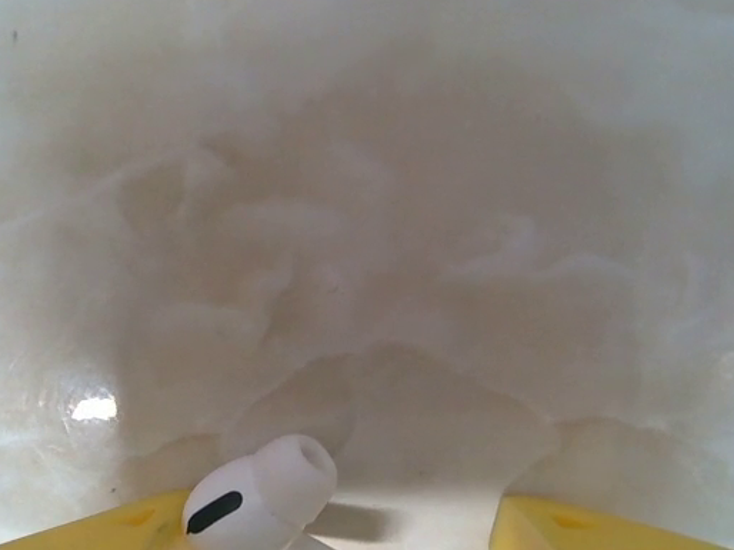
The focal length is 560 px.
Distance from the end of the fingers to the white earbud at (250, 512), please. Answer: about 2.2 centimetres
